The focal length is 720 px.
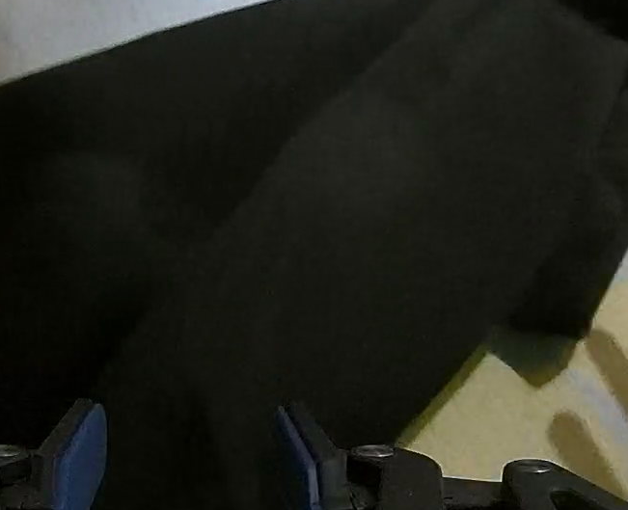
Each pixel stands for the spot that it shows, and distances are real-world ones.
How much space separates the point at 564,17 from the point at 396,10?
8.3cm

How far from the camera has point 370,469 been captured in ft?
0.338

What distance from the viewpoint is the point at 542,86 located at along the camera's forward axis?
28.2cm

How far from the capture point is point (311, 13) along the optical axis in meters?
0.318

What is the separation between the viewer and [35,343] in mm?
225

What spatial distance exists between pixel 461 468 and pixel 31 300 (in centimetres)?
16.6

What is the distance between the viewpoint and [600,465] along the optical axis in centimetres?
25.8

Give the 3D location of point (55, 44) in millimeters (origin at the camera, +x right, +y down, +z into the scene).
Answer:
(-120, -101, 312)

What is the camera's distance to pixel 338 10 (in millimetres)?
320

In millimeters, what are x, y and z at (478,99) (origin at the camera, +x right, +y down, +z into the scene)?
(66, -60, 271)

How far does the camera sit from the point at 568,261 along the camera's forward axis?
0.838 ft

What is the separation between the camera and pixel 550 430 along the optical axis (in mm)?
262
